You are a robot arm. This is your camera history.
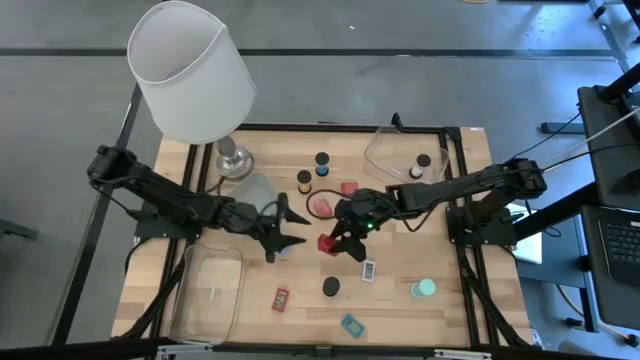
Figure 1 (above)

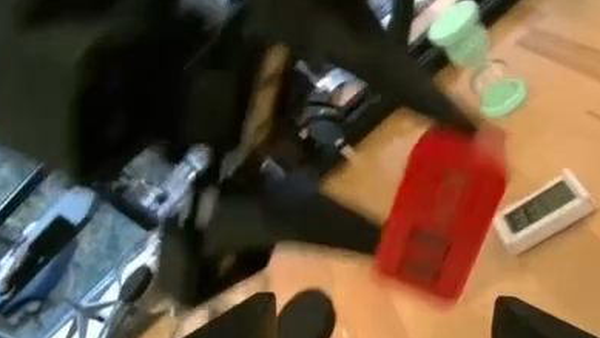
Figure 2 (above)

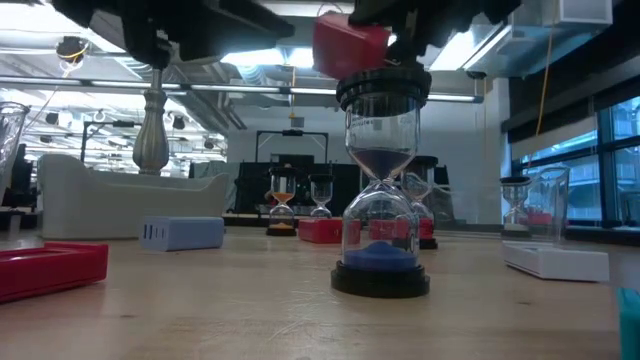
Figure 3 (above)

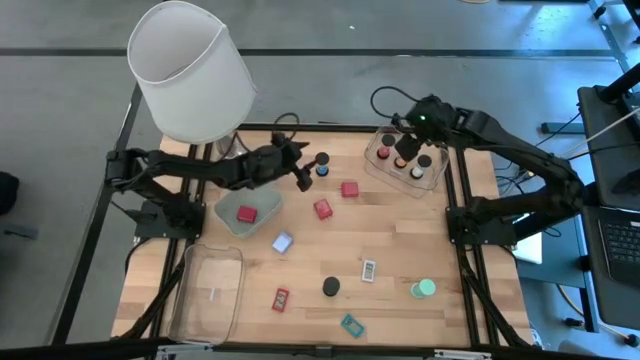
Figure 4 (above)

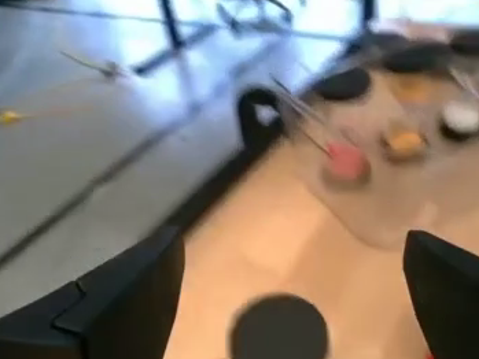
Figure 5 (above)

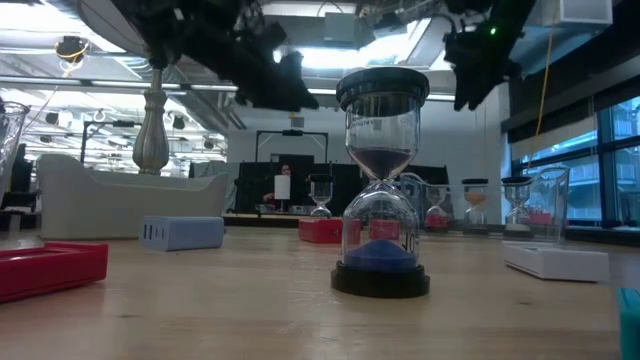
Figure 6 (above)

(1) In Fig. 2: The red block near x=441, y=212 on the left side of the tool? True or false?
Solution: False.
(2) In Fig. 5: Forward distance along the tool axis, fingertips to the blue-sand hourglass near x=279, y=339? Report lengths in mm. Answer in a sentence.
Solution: Looking down the gripper's axis, the fingertips are behind the blue-sand hourglass near x=279, y=339 by 66 mm.
